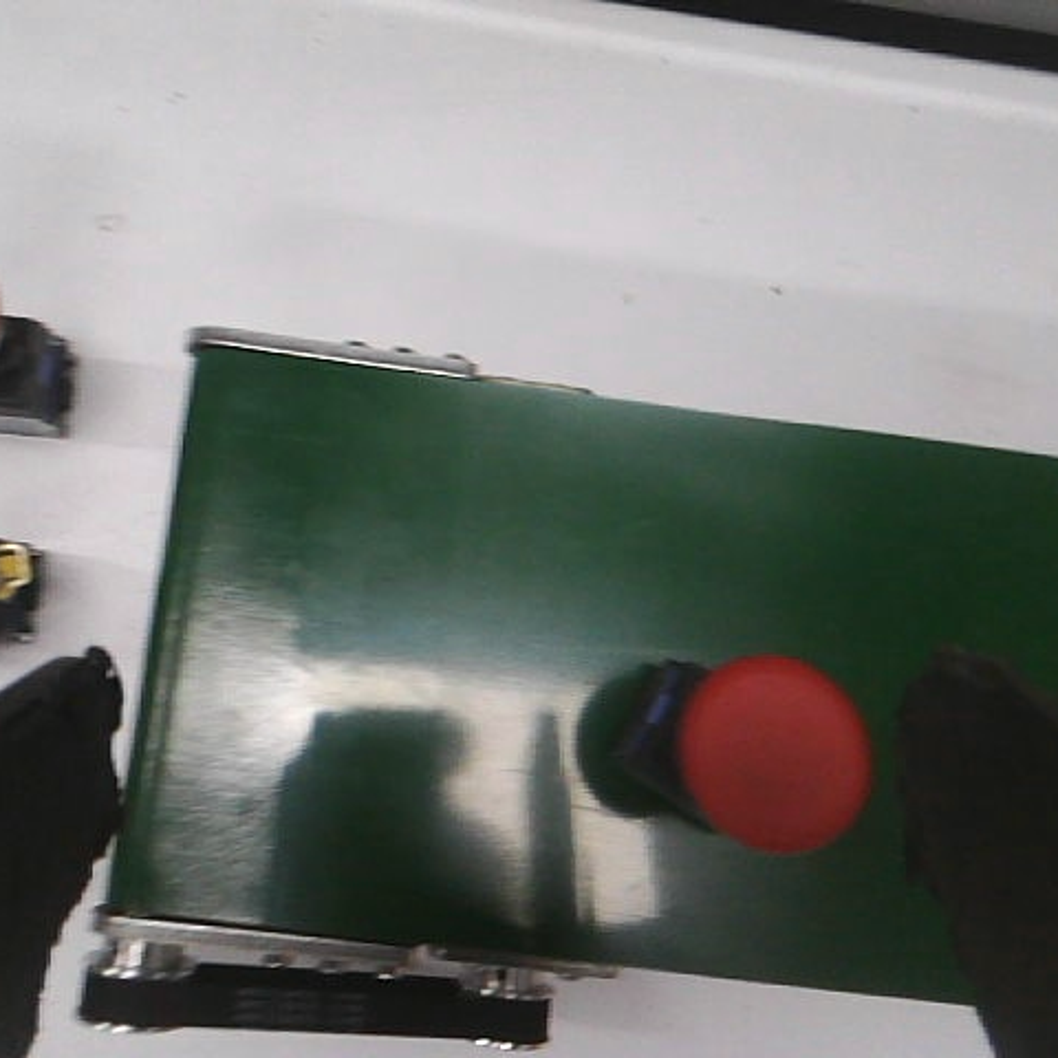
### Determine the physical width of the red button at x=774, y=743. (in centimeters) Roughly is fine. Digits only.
4

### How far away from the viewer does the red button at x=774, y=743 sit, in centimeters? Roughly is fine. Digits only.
22

